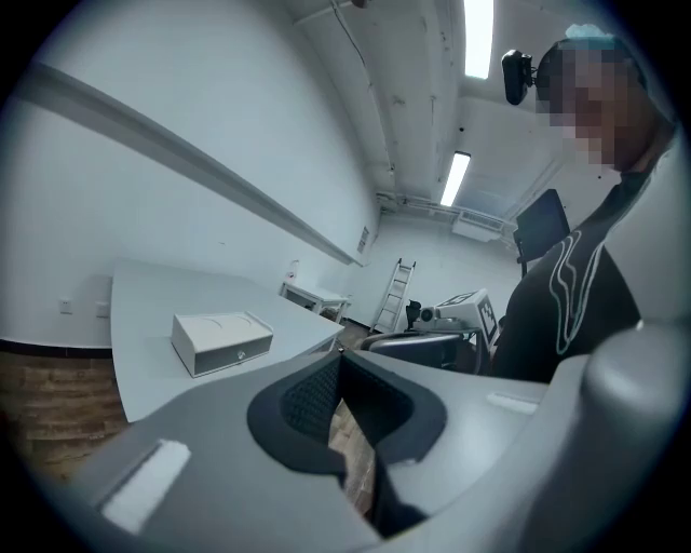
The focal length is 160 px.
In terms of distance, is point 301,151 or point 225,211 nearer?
point 225,211

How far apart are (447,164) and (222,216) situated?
3144mm

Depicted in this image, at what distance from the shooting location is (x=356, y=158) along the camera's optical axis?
2221 mm

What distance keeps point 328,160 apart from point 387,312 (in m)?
3.247

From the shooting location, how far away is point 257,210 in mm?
1292

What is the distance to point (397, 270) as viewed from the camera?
379.8 centimetres

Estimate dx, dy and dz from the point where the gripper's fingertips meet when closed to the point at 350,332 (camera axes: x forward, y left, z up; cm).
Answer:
(314.5, -10.1, -113.7)

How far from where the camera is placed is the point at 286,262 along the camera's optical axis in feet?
6.067

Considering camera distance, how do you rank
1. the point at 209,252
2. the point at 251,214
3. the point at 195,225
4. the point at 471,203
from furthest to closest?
the point at 471,203, the point at 251,214, the point at 209,252, the point at 195,225

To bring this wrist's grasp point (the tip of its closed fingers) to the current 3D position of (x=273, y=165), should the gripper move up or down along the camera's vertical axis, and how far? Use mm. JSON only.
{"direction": "up", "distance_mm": 949}

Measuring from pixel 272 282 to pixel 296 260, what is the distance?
1.352 ft

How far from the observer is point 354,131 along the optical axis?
192.4 centimetres

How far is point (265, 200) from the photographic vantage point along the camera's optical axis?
1.323 metres

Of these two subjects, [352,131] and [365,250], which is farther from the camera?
[365,250]

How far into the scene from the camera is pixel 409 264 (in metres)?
3.761

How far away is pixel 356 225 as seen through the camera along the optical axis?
9.755ft

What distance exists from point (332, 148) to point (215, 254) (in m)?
1.705

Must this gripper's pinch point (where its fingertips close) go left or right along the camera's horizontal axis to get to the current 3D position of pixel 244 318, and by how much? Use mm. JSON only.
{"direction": "left", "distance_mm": 323}

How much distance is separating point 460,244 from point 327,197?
3.382 meters

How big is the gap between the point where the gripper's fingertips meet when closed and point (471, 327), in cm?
15.9

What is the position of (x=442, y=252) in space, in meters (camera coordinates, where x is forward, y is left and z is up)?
(3.561, -2.330, 0.539)

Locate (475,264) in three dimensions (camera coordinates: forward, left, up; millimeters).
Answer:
(3260, -3093, 250)

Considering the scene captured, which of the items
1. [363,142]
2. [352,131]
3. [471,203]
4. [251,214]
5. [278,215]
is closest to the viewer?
[251,214]

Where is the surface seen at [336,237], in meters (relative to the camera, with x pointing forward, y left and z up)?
(2.431, 0.133, 0.571)

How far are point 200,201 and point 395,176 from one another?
3125 millimetres

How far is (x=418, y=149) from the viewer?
2068 millimetres

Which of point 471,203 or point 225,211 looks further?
point 471,203
